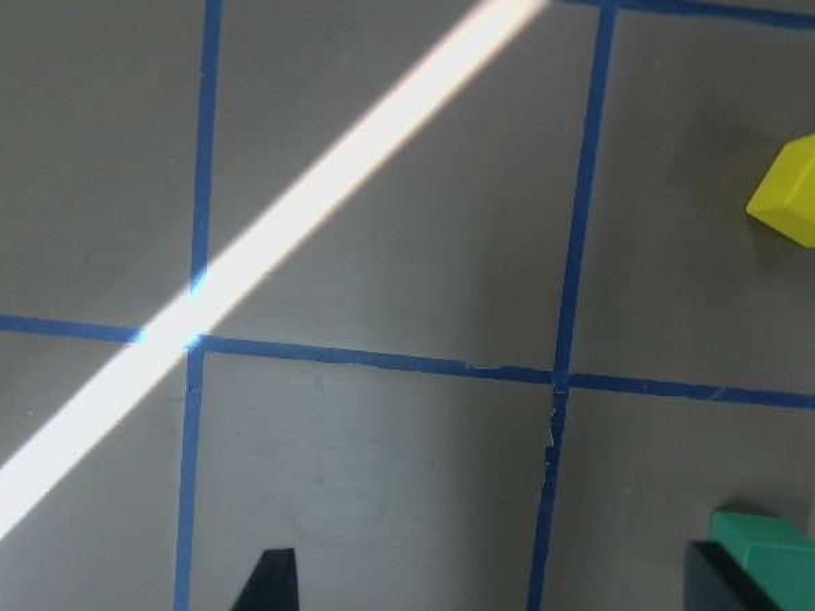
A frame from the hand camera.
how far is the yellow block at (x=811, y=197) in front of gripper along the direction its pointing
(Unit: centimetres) 21.2 centimetres
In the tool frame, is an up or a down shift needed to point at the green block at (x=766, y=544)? down
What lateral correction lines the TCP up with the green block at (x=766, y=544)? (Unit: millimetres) right: 185 millimetres
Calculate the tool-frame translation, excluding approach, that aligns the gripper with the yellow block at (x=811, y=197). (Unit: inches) right: 7.8 inches, up: 4.3 inches
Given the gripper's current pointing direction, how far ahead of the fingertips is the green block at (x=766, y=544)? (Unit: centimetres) 21.5 centimetres
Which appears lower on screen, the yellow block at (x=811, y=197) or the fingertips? the fingertips
